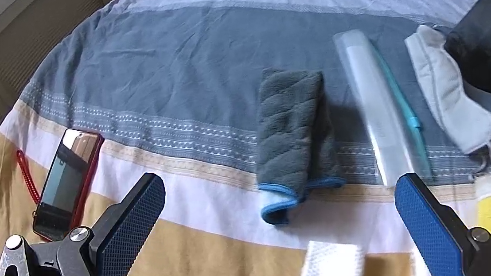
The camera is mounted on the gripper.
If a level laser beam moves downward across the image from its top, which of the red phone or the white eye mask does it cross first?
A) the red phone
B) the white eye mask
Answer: B) the white eye mask
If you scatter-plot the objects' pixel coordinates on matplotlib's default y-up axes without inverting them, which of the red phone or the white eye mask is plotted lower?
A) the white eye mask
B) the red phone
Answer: A) the white eye mask
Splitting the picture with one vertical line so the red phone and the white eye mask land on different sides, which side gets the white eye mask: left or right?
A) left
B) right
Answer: B) right
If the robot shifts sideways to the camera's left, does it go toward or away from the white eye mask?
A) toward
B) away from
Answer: B) away from
